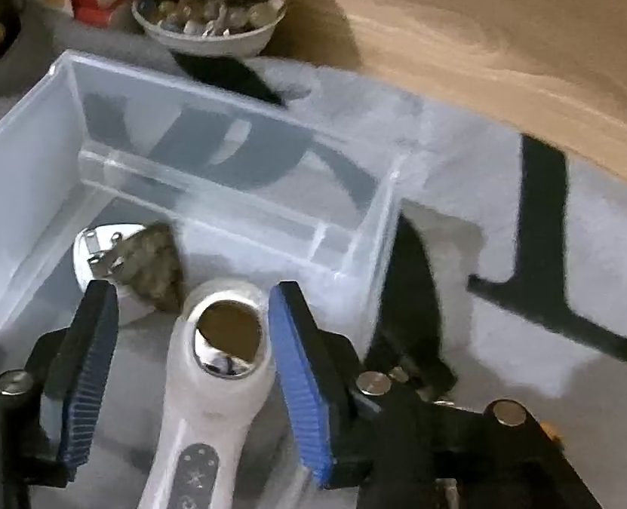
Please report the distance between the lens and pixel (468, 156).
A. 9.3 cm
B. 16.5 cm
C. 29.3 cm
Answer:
C. 29.3 cm
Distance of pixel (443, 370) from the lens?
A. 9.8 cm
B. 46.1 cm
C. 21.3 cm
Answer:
C. 21.3 cm
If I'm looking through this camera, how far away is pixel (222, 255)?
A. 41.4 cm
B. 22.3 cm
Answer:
B. 22.3 cm
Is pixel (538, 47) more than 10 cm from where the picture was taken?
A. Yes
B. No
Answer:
A. Yes
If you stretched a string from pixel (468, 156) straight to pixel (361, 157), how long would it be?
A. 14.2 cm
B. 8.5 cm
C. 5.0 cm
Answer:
A. 14.2 cm
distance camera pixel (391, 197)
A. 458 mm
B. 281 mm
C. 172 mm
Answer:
C. 172 mm
